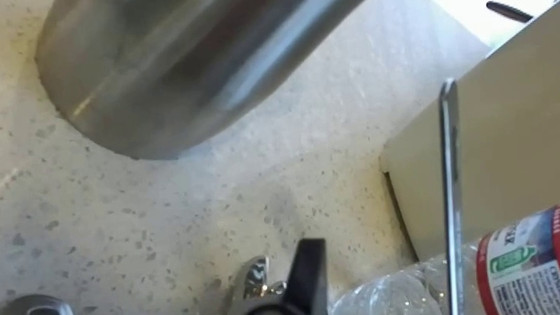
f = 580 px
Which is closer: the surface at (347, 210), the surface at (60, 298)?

the surface at (60, 298)

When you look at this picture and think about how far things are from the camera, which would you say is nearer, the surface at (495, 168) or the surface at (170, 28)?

the surface at (170, 28)

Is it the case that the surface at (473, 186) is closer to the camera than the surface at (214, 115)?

no

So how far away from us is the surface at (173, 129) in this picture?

9.4 in

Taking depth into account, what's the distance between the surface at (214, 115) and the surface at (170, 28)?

1.5 in

